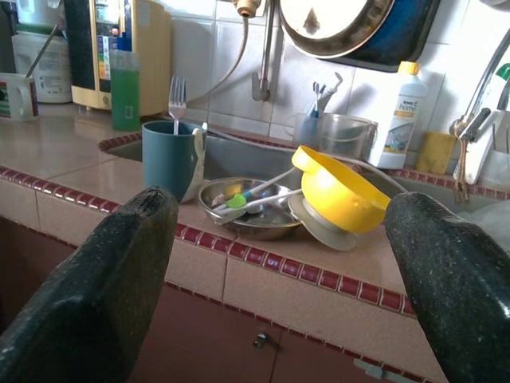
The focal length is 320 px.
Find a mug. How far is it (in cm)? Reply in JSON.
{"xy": [18, 100], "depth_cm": 67.6}
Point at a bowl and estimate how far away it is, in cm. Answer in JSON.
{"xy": [266, 219], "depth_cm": 39.8}
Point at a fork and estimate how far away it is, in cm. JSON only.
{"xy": [178, 87], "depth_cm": 45.2}
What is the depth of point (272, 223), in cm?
38.9
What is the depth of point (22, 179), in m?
0.433
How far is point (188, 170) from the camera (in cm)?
39.1
